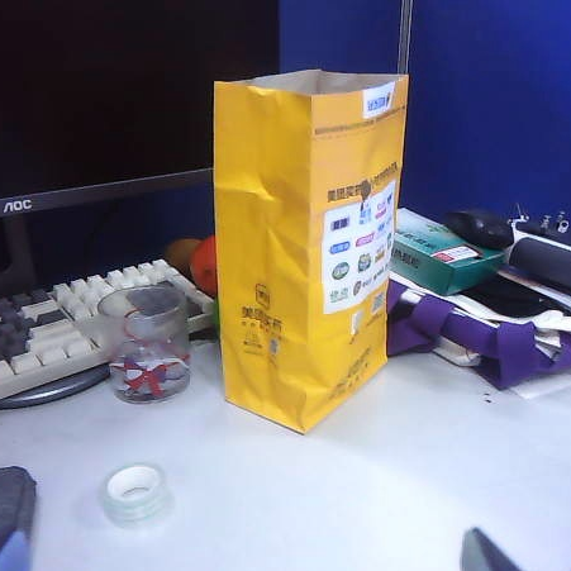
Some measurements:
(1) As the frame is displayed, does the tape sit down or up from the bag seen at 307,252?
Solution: down
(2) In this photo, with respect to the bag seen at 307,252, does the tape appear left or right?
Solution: left
